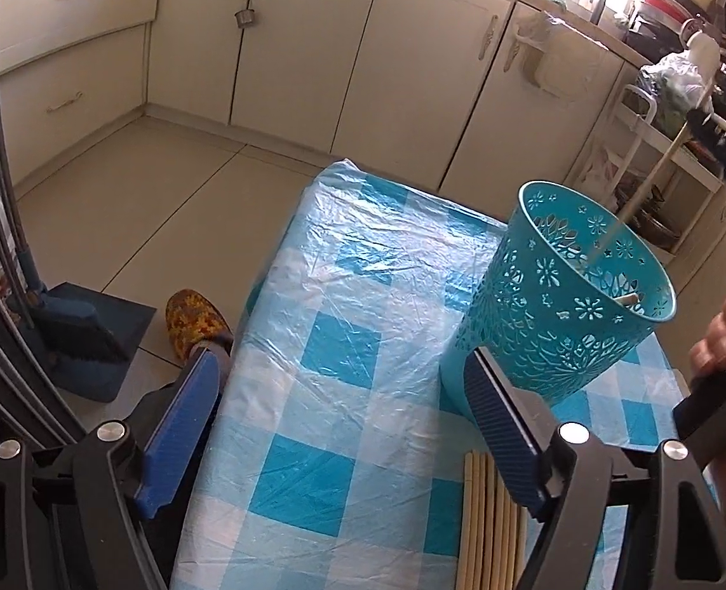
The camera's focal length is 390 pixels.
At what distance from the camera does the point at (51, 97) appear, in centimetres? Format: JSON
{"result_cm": 69.8}
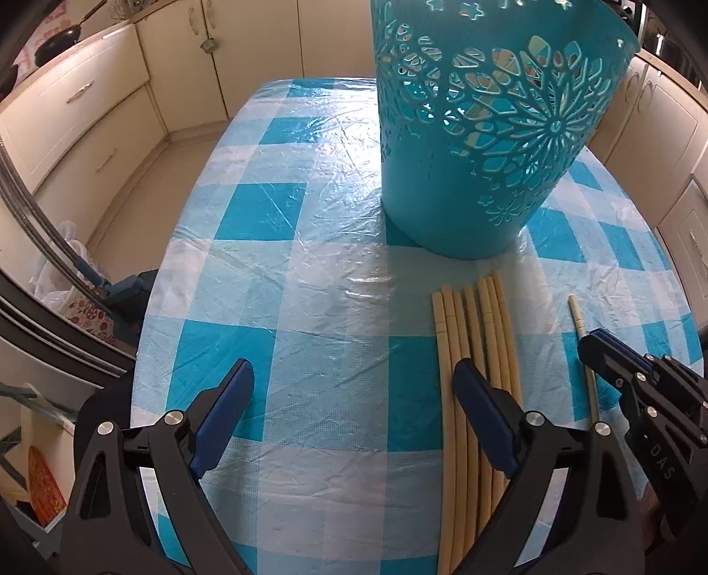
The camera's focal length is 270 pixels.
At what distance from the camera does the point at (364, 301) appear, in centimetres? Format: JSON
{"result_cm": 14.0}
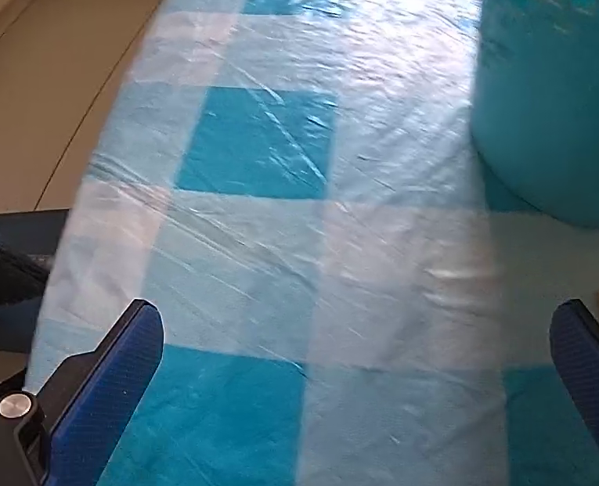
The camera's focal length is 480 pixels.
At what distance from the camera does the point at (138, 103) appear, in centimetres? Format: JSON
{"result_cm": 19.4}
